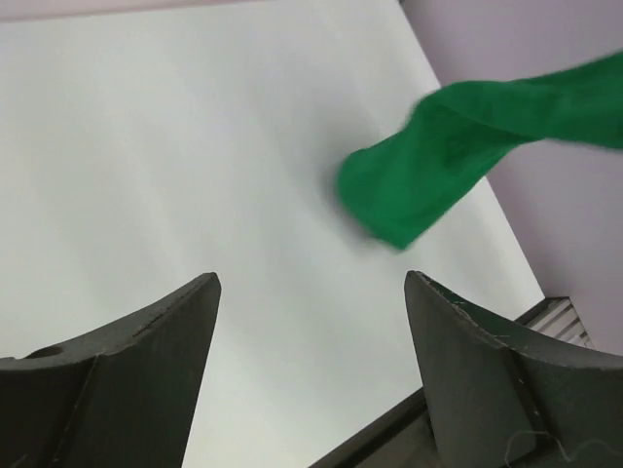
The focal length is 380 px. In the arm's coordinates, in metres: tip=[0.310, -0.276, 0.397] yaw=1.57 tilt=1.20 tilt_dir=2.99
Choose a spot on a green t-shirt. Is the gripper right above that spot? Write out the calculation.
Green t-shirt: pixel (438, 166)
Spot straight below the gripper: (209, 332)
Offset right in the picture ≈ 0.234 m
Offset up in the picture ≈ 0.186 m
Picture right, in the arm's axes = (cos(yaw), sin(yaw)) = (cos(1.57), sin(1.57)) = (0.001, 1.000)
Picture up, in the arm's axes = (-sin(yaw), cos(yaw)) = (-1.000, 0.001)
Move = offset right × picture right + offset up × picture up = 0.234 × (0.001, 1.000) + 0.186 × (-1.000, 0.001) = (-0.186, 0.234) m
New position = tip + move = (0.310, -0.276) + (-0.186, 0.234) = (0.124, -0.042) m
Distance to move = √((-0.186)² + 0.234²) = 0.299 m
Lined up (within 0.02 m)? 0.299 ≥ 0.02, so no
